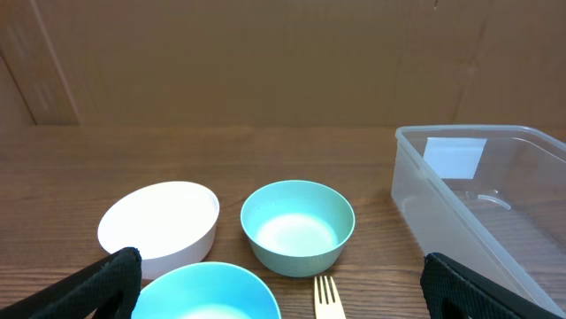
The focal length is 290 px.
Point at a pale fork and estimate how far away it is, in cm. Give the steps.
Position in the image: (329, 298)
Opposite edges: (314, 299), (339, 296)
Apparent size = √((339 - 314)² + (299 - 296)²) = 25 px
Real size ≈ 2.4 cm
Distance = focal length × real size / apparent size = 290 × 2.4 / 25 = 27.8 cm
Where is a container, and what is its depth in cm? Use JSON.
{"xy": [478, 190], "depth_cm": 41.0}
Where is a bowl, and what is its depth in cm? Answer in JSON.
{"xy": [297, 217], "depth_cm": 35.5}
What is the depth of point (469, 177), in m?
0.402
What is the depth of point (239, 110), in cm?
59.6
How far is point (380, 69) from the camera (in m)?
0.558
